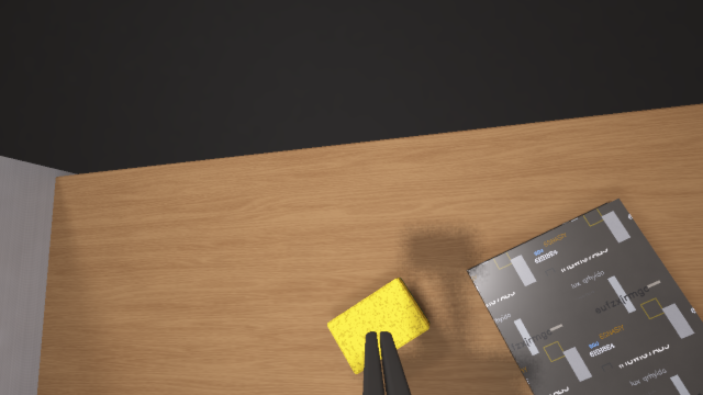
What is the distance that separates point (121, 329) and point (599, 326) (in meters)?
0.513

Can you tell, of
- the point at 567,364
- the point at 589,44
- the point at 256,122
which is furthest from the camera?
the point at 256,122

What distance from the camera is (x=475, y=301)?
1.295ft

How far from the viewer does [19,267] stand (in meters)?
0.484

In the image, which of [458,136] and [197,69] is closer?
[458,136]

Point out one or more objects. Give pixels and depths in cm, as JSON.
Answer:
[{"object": "book", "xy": [593, 311], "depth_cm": 34.6}, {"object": "sponge", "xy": [379, 316], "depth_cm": 38.6}]

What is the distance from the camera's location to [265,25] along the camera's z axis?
1.530m

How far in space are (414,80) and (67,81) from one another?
1490 mm

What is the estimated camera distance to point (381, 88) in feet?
4.532

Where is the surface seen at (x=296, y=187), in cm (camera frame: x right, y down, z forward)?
(-6.4, -1.2, 45.8)

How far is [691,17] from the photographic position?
1.193 m

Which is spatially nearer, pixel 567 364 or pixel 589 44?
pixel 567 364

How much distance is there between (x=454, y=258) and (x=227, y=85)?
53.38 inches

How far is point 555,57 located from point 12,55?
2.276 m

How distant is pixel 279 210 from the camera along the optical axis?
45.8 centimetres

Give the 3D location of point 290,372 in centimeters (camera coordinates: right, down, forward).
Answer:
(-6.5, 18.8, 42.5)

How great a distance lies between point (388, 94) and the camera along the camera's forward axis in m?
1.372

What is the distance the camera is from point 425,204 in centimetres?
42.1
